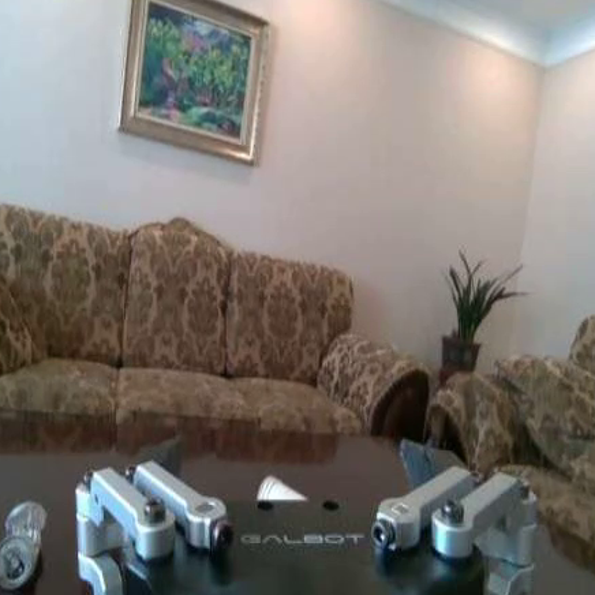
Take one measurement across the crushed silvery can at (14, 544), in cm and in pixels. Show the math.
Physical size ≈ 5.8 cm
Endpoints: (0, 542), (40, 550)
Size in the image = √((40 − 0)² + (550 − 542)²) = 41 px
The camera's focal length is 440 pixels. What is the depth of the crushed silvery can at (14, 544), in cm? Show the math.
Depth = focal length × physical size ÷ size in the image = 440 × 5.8 ÷ 41 = 62.2 cm
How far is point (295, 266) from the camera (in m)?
2.604
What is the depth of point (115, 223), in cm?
254.6
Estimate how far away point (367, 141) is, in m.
2.992
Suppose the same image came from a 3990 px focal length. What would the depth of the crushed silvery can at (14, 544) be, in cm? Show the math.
Depth = focal length × physical size ÷ size in the image = 3990 × 5.8 ÷ 41 = 564.4 cm
